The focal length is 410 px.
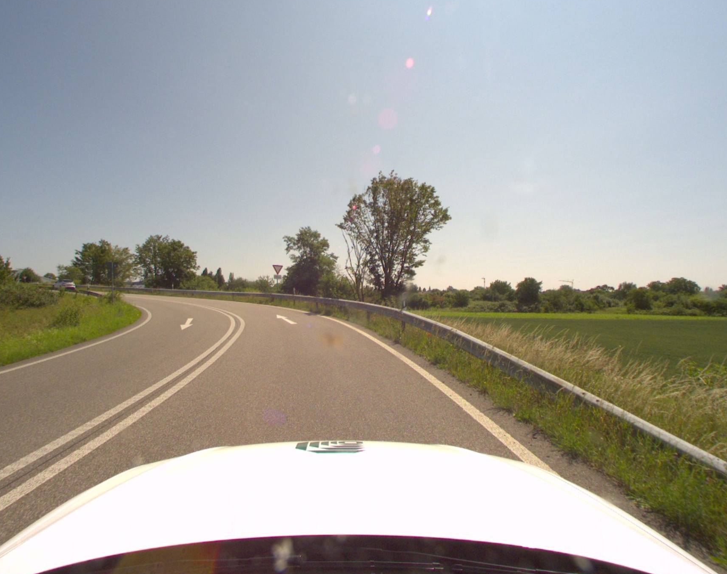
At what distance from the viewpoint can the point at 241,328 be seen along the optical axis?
14305 millimetres

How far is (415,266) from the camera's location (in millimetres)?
25259

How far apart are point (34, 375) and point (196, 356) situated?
2.96 meters

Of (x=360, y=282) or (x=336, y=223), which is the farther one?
(x=360, y=282)

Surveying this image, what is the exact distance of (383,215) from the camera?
1031 inches

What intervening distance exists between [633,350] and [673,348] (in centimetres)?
346

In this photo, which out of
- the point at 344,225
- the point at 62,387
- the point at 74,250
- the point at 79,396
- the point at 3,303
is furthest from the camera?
the point at 74,250

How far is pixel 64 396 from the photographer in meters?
5.60

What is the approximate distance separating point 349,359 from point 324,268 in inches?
962

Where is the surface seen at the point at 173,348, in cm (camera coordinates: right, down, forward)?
(-480, 152, 997)

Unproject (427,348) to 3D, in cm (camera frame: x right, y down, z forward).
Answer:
(129, 124, 874)

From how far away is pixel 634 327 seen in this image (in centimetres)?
4773

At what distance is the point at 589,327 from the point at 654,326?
7.91 meters

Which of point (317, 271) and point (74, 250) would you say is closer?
point (317, 271)

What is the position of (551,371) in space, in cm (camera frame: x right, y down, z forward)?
(236, 106, 550)

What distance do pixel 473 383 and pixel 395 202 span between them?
18755 millimetres

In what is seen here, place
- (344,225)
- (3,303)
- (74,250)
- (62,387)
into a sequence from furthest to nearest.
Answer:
(74,250)
(3,303)
(344,225)
(62,387)

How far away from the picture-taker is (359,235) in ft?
87.2

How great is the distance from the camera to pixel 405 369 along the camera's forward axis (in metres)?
7.31

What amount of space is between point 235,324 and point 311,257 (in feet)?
57.6

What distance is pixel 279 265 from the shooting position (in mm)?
31326

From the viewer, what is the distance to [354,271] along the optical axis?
2935 centimetres

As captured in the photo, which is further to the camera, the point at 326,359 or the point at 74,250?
the point at 74,250
